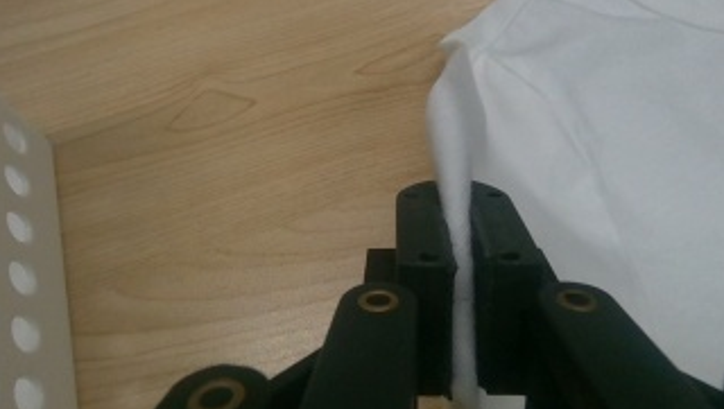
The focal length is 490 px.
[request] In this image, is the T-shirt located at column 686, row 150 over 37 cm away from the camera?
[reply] no
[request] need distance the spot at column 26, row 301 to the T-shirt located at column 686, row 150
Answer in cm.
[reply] 19.7 cm
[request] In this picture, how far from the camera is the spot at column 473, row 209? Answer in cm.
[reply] 9.5 cm
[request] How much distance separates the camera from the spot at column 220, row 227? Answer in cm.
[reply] 15.8 cm
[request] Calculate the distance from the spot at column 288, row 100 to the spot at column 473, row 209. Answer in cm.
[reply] 10.1 cm
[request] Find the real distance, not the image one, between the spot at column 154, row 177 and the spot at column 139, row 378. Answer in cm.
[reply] 6.3 cm
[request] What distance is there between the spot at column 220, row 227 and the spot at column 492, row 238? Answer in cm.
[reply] 10.0 cm
